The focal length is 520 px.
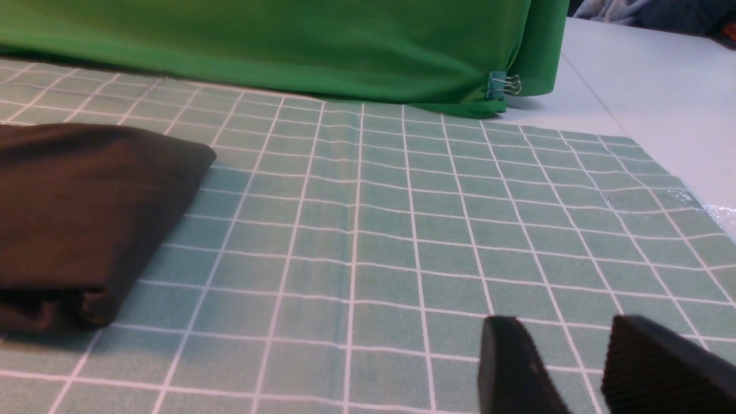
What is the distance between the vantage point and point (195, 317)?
1.064 feet

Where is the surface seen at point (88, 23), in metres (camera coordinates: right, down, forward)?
(-0.352, -0.234, 0.635)

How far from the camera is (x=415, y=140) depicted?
1.871 ft

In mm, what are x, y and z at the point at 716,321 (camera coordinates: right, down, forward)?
(242, 76, 376)

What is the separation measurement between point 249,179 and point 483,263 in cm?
21.6

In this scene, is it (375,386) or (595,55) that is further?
(595,55)

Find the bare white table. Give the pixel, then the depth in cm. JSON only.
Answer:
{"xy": [650, 86], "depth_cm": 82.3}

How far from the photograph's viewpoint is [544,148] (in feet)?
1.945

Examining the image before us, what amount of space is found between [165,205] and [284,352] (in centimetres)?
15.8

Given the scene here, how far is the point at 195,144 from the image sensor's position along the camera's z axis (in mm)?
470

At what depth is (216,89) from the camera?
61.5cm

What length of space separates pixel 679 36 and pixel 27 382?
1312 millimetres

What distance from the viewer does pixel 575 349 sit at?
0.337m

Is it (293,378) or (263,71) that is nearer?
(293,378)

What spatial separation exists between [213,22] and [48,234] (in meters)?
0.382

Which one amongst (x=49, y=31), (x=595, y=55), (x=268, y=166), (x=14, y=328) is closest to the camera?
(x=14, y=328)

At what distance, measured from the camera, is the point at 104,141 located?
422mm

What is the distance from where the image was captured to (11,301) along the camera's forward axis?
292 millimetres

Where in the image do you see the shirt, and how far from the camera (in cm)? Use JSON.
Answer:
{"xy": [75, 202], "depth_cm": 36.1}
